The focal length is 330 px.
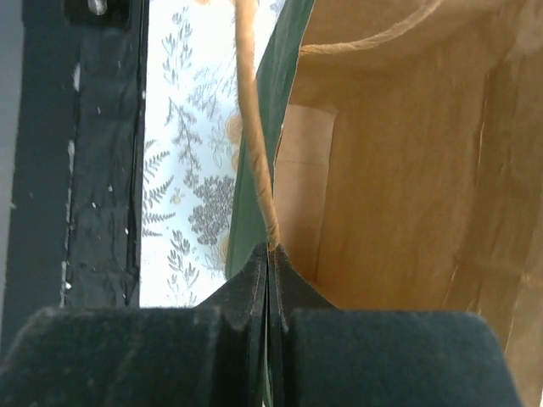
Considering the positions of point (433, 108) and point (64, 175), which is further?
point (64, 175)

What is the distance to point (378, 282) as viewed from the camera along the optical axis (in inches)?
10.77

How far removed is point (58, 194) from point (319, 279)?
29.9 centimetres

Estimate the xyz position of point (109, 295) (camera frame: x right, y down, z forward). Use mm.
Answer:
(-178, 97, 364)

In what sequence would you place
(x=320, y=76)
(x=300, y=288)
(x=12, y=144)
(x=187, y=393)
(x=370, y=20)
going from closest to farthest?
(x=187, y=393) → (x=300, y=288) → (x=370, y=20) → (x=320, y=76) → (x=12, y=144)

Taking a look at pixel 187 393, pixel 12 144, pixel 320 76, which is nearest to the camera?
pixel 187 393

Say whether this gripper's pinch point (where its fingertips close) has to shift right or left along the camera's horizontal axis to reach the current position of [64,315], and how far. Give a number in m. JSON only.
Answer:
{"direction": "left", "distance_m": 0.020}

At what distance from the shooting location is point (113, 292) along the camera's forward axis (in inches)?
14.36

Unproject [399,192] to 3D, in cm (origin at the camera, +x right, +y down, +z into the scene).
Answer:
(10.2, -1.2, 26.5)

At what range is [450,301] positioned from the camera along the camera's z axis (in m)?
0.208

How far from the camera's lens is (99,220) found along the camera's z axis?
0.368m

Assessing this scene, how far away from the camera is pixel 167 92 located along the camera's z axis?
395 mm

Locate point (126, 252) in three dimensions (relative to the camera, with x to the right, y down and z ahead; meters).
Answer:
(-0.162, 0.050, 0.372)

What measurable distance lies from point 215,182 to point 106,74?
176 millimetres

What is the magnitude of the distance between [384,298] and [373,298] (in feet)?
0.044

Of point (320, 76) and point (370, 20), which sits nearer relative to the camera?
point (370, 20)

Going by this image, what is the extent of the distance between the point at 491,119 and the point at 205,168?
291 mm

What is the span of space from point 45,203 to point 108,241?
76 mm

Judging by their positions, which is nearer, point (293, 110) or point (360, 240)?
point (360, 240)

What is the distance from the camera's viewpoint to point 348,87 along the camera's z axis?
310mm

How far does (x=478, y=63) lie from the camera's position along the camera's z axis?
0.680 ft

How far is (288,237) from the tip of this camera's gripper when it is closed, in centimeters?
21.9

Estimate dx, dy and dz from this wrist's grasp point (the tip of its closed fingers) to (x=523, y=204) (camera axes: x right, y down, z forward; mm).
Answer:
(135, -20, 26)

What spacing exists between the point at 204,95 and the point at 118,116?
0.338ft

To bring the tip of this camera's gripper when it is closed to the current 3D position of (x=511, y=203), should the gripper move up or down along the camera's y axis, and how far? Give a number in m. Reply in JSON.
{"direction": "up", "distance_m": 0.021}

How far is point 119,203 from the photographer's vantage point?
1.228 ft

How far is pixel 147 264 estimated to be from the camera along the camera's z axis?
0.374 m
